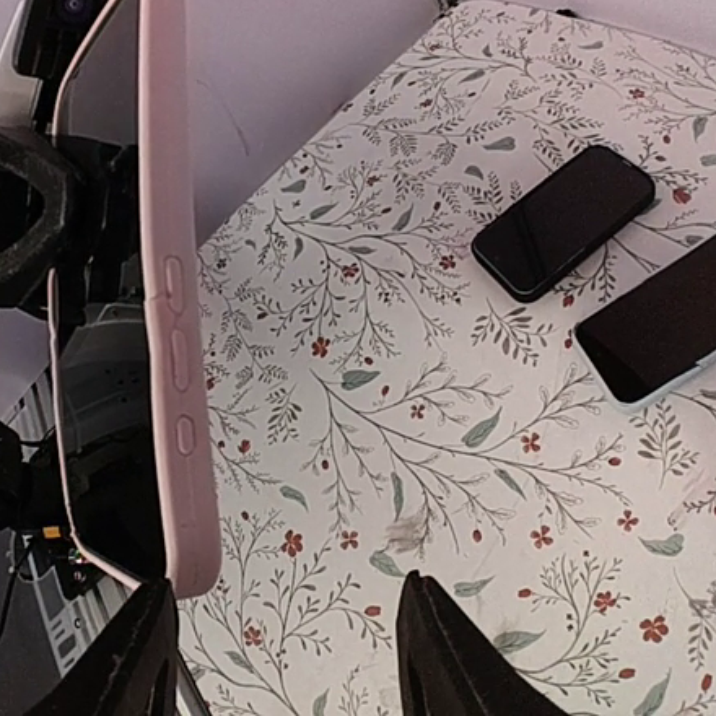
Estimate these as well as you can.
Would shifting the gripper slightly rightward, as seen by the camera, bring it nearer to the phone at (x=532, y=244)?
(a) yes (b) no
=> a
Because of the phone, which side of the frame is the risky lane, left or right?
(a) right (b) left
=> a
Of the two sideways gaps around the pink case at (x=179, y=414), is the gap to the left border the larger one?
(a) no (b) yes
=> a
